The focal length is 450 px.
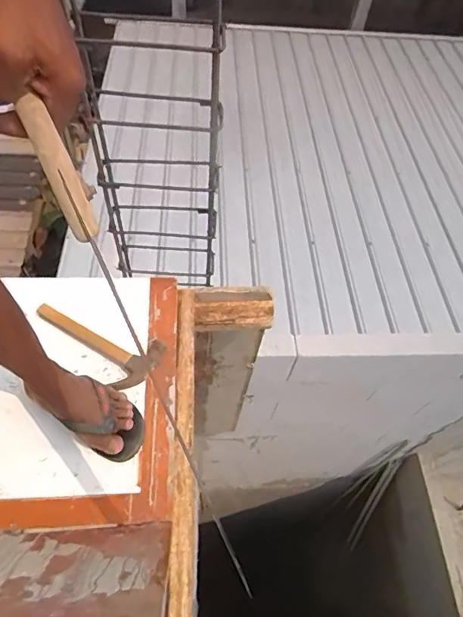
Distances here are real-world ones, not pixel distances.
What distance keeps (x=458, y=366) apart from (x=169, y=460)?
1051 millimetres

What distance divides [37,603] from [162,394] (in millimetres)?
386

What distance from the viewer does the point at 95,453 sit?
2.510 feet

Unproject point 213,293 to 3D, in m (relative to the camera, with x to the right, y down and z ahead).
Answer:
(-0.039, -0.033, 1.004)

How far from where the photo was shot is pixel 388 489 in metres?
2.583

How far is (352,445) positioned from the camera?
2227 mm

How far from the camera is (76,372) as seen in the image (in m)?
0.837

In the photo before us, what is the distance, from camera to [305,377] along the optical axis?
4.697 feet

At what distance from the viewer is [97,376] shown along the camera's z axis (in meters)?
0.847

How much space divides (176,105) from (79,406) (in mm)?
531

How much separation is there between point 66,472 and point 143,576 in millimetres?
266

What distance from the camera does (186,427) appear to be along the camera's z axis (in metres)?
0.817

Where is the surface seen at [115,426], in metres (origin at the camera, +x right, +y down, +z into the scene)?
(-0.193, 0.195, 0.753)

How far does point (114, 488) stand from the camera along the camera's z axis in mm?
735

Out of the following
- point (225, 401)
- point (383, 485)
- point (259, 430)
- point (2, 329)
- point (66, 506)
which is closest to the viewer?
point (2, 329)

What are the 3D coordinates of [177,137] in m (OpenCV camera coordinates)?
(-0.086, -0.273, 0.723)

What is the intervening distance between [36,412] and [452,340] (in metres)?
1.117

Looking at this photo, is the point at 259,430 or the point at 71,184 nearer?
the point at 71,184

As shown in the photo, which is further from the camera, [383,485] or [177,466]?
[383,485]

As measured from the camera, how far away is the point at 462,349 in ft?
4.340

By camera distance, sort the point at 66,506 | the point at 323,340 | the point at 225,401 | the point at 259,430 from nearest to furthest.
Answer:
the point at 66,506, the point at 323,340, the point at 225,401, the point at 259,430

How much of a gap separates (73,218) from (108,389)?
0.481 meters

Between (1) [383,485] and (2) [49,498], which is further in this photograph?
(1) [383,485]
